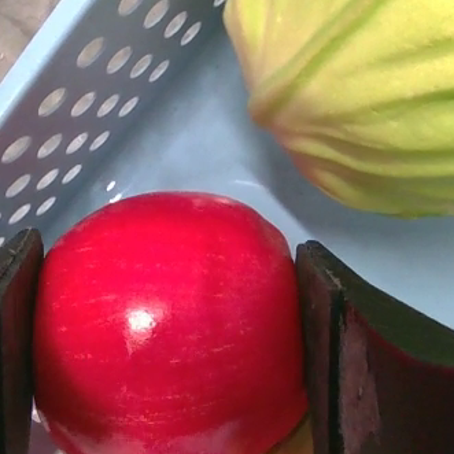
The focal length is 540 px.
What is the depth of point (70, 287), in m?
0.11
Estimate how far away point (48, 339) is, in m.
0.11
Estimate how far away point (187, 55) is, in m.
0.17
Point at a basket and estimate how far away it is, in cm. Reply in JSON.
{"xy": [120, 103], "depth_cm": 15.8}
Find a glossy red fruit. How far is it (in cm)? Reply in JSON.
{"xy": [169, 381], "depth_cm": 10.5}
